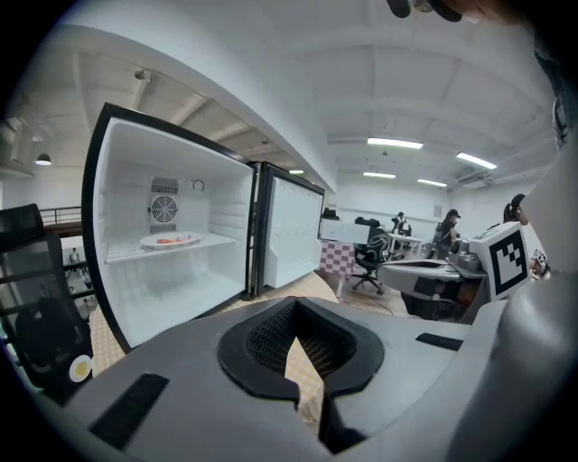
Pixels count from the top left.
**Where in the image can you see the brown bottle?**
no brown bottle visible

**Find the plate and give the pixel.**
(170, 240)

